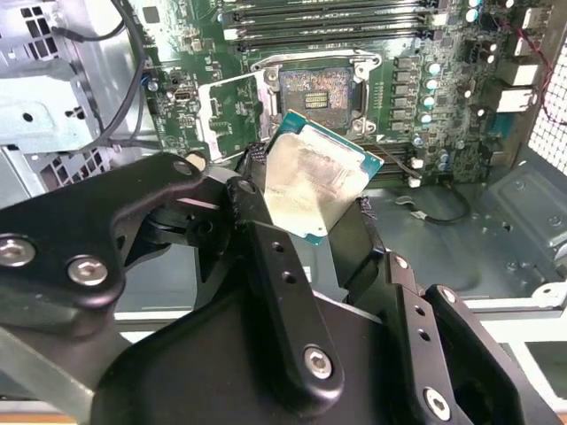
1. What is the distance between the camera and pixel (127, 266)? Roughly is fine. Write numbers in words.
Four inches.
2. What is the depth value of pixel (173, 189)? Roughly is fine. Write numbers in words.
Four inches.
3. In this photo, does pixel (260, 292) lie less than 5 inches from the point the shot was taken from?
Yes.
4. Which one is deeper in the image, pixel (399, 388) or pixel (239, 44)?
Pixel (239, 44).
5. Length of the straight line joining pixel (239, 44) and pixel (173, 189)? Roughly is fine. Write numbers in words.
Eight inches.
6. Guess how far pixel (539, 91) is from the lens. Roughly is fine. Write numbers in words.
Ten inches.
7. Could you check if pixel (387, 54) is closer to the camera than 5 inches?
No.
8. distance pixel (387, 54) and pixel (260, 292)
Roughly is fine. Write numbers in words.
Ten inches.
